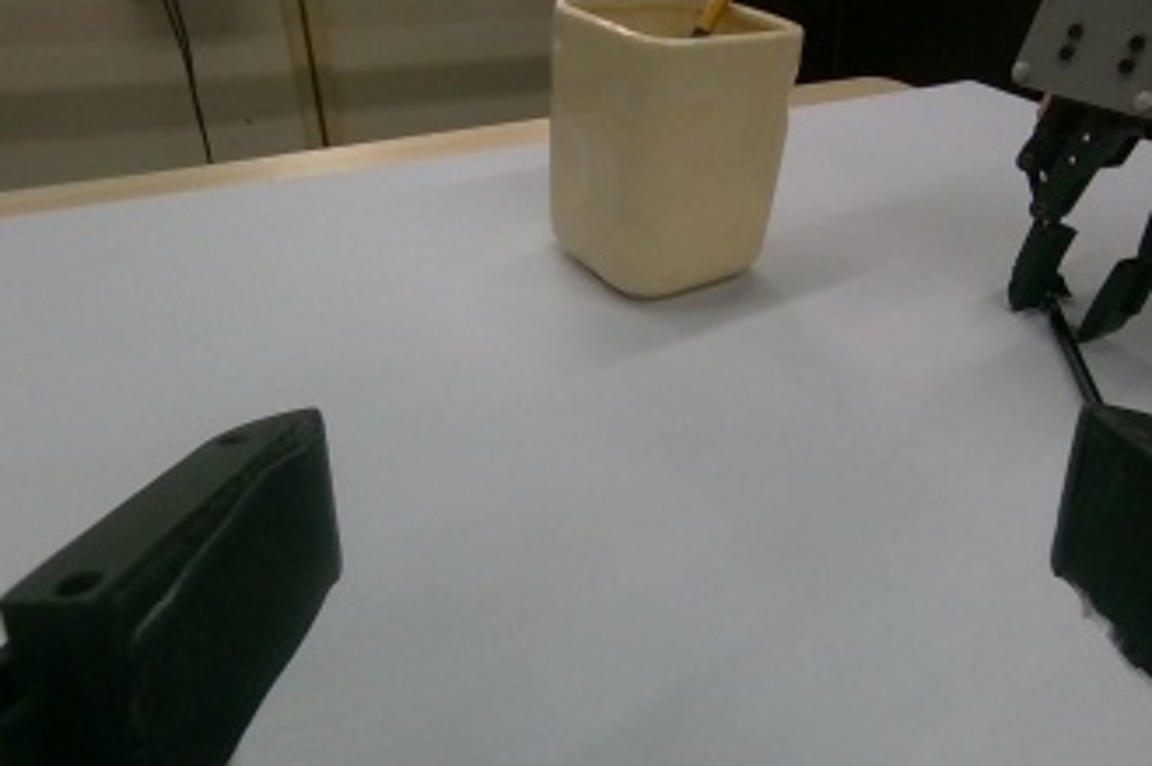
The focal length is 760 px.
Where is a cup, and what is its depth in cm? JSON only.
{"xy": [667, 96], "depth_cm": 27.6}
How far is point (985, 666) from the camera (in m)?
0.200
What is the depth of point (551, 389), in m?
0.284
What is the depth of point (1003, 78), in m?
1.165
